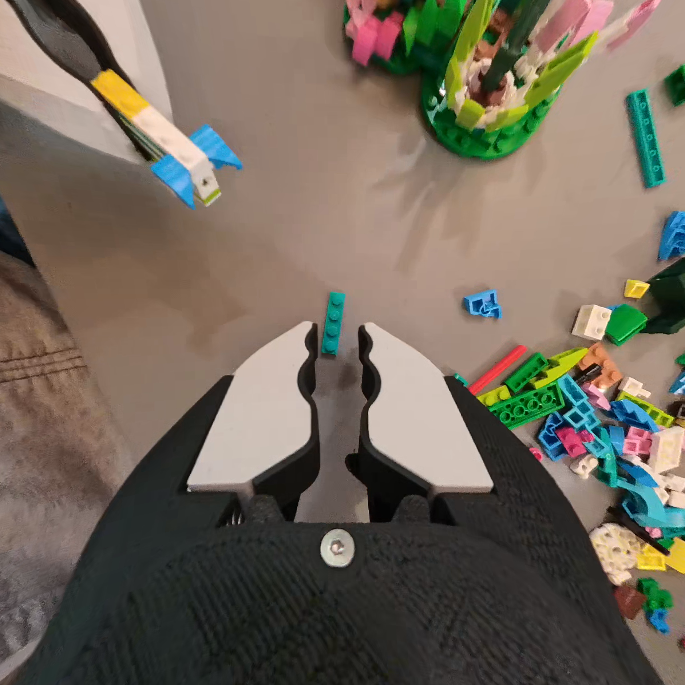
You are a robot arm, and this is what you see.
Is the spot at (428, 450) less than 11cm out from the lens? Yes
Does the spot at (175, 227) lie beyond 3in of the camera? Yes
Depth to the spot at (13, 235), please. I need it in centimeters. 23.9cm
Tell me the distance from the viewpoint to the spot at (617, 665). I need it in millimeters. 41mm
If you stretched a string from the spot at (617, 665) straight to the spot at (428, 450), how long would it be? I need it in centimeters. 4.0cm
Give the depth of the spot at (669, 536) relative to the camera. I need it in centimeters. 16.4cm
